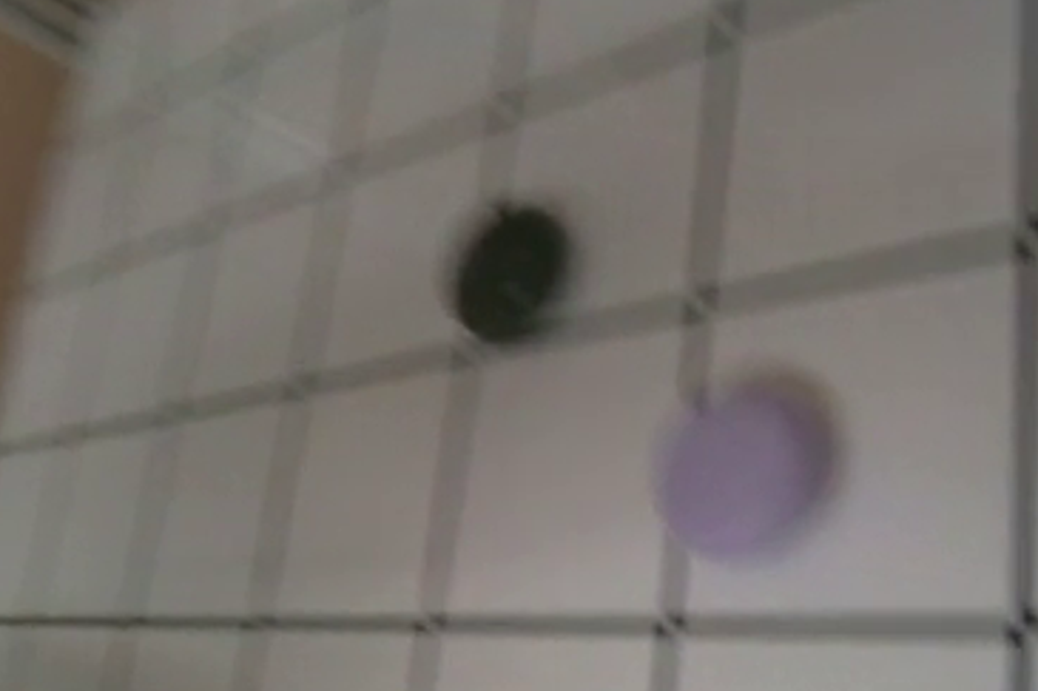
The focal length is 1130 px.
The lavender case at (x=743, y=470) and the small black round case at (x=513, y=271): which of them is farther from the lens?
The small black round case.
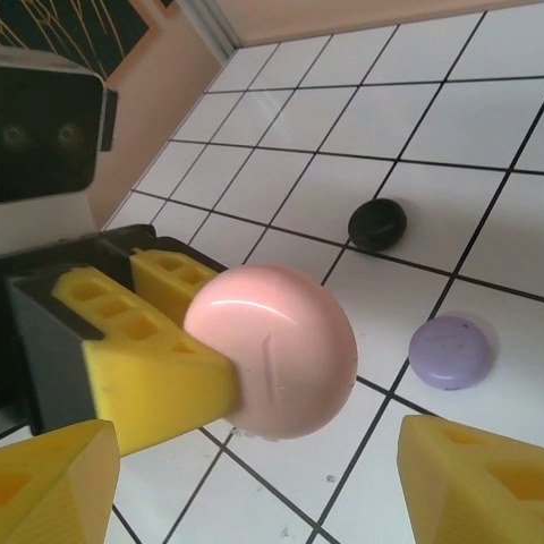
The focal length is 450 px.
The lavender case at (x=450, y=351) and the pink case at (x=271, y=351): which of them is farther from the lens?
The lavender case.
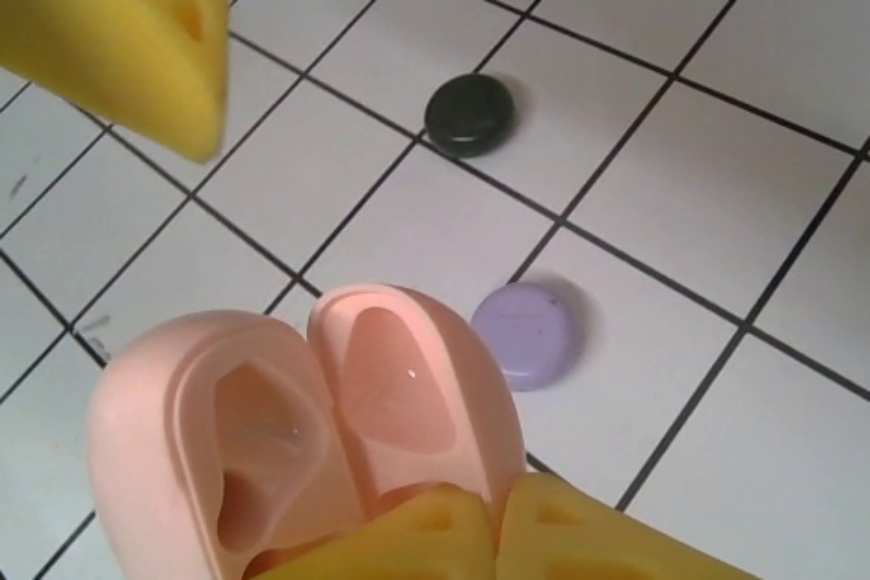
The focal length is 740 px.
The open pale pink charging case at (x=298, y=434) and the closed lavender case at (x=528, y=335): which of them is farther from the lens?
The closed lavender case.
